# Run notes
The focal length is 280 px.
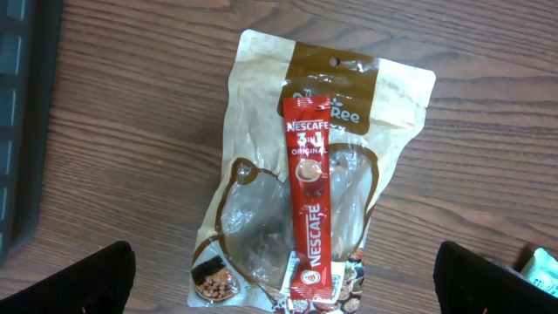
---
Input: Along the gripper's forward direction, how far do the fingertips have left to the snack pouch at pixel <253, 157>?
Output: 5.1 in
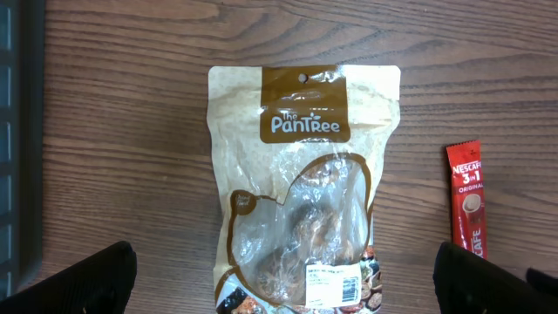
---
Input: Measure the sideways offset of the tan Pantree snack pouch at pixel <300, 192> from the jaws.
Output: 0.7 in to the right
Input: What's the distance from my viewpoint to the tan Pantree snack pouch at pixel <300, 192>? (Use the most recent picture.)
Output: 8.9 in
